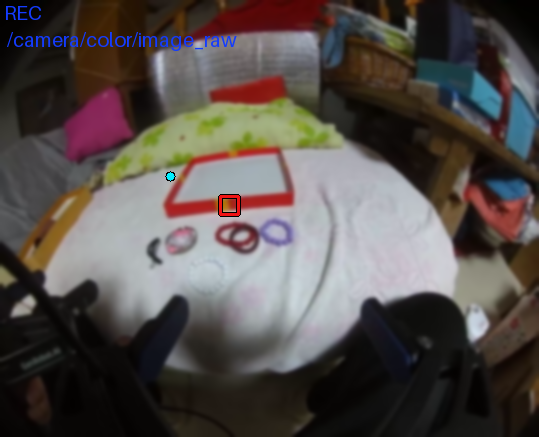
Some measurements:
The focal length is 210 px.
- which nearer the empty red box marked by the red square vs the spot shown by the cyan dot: The empty red box marked by the red square.
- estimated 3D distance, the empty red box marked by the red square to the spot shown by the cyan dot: 0.316 metres.
